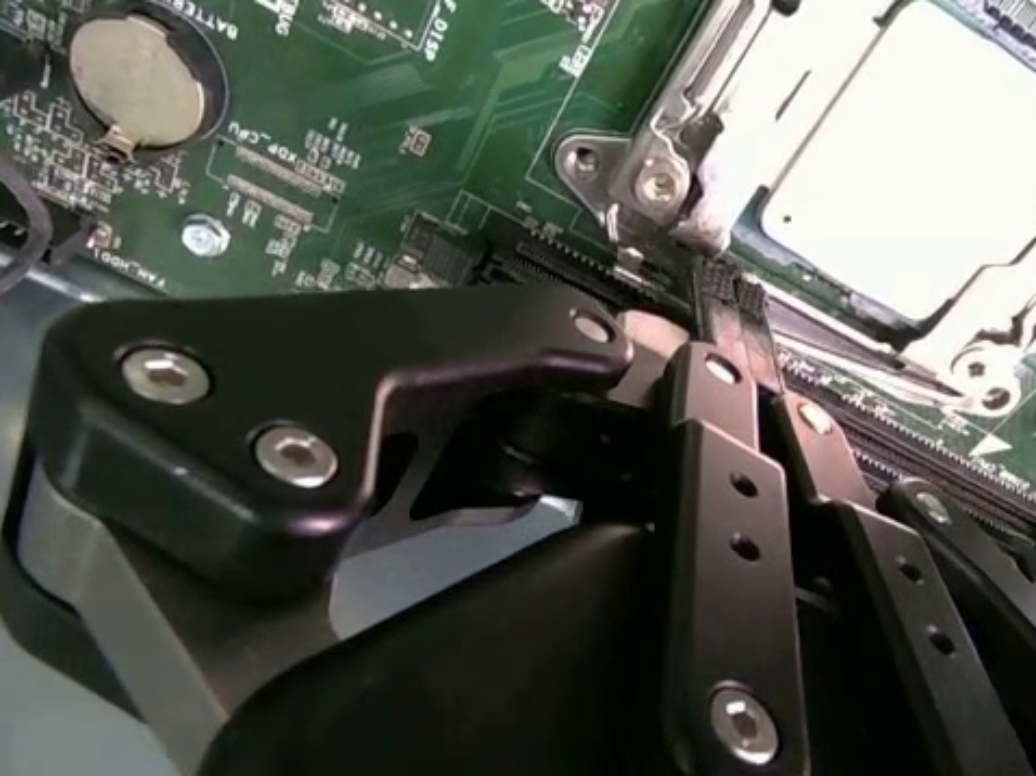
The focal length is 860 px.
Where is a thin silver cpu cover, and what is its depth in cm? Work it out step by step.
Position in the image: (915, 187)
Endpoints: (852, 288), (1012, 56)
Size in the image = √((1012 - 852)² + (288 - 56)²) = 282 px
True size ≈ 4.2 cm
Depth = focal length · true size / size in the image = 860 · 4.2 / 282 = 12.8 cm
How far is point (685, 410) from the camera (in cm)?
10.9
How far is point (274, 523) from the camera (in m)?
0.069
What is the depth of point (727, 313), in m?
0.142
